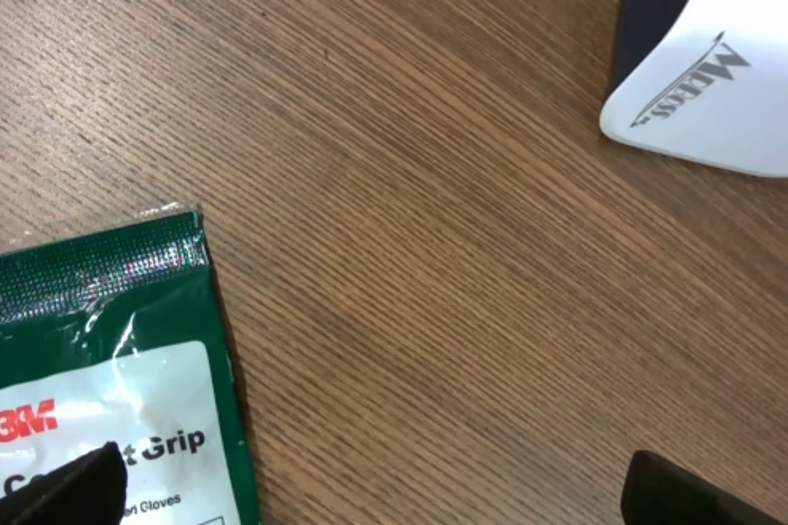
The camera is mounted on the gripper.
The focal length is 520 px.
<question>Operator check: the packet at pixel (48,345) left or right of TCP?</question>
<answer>Left.</answer>
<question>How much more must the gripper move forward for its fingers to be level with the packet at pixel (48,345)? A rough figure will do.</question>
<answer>5 centimeters.</answer>
